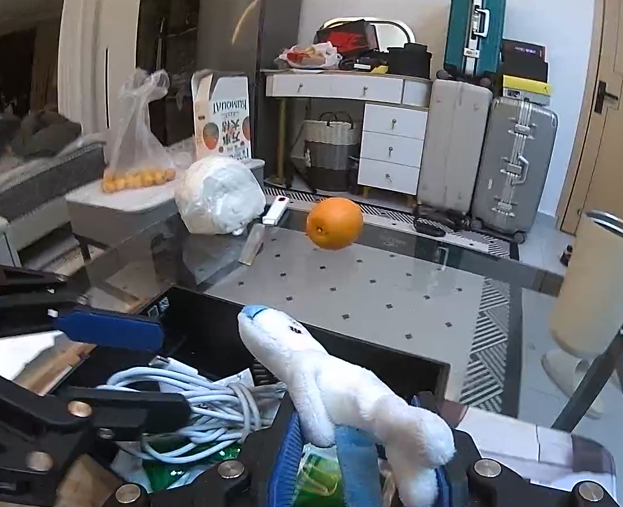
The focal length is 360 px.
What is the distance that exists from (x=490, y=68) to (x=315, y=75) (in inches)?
36.91

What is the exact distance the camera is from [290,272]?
15.16 inches

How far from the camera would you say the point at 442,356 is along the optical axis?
0.263 m

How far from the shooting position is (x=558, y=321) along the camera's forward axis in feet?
0.890

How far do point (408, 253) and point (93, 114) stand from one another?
3.576 metres

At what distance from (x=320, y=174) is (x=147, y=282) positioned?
187.3 cm

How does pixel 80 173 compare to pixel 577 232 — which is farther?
pixel 80 173

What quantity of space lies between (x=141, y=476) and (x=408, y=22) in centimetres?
243.5

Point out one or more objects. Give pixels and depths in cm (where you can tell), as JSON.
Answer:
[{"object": "cable", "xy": [194, 395]}, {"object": "white plush toy", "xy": [343, 378], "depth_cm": 10.0}, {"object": "beige cylindrical bin", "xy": [602, 286], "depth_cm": 21.9}]

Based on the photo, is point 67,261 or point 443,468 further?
point 67,261

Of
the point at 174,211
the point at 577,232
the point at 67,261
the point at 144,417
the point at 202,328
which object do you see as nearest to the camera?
the point at 144,417

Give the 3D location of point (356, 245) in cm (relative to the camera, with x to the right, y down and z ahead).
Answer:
(5.8, -1.1, 44.9)

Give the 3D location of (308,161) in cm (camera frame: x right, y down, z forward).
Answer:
(-2.8, -58.8, 221.0)

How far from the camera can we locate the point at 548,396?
0.215 metres

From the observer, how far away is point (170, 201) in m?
0.931

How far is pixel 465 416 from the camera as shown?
20.5 cm

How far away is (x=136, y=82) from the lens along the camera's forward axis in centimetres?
91.7

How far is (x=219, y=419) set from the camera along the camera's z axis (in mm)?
144
